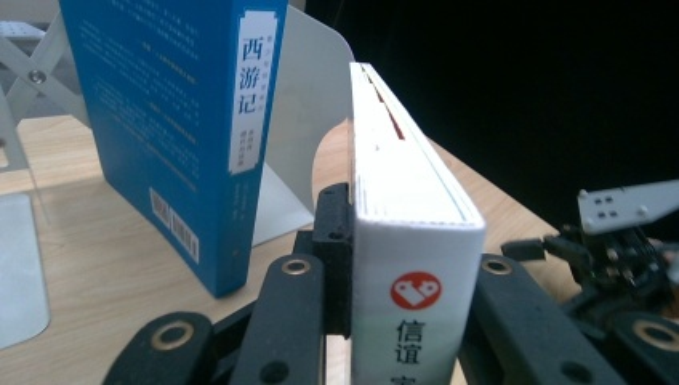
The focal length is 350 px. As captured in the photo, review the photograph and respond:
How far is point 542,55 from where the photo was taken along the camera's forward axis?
3.287 feet

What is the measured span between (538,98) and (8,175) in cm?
117.6

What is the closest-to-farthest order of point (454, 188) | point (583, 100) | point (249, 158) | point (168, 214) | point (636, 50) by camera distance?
point (454, 188)
point (249, 158)
point (168, 214)
point (636, 50)
point (583, 100)

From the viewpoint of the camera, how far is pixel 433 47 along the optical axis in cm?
130.1

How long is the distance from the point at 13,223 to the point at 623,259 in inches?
18.22

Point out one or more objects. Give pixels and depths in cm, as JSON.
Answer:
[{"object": "white spine label", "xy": [252, 93], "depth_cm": 16.8}, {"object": "white hardback", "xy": [409, 239], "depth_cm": 5.5}]

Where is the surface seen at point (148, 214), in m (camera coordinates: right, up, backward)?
(-0.162, -0.018, -0.290)

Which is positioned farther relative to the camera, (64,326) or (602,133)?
(602,133)

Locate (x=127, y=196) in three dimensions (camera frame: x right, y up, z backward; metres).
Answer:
(-0.189, -0.003, -0.305)

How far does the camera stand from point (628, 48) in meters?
0.860

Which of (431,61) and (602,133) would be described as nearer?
(602,133)

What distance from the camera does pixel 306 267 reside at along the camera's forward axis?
2.86 inches

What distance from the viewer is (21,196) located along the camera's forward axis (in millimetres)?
282

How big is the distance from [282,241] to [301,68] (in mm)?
159

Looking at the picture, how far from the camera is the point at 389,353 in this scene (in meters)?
0.066

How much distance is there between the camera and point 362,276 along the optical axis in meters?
0.059

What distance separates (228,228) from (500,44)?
3.771 ft

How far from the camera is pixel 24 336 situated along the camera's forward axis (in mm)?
212
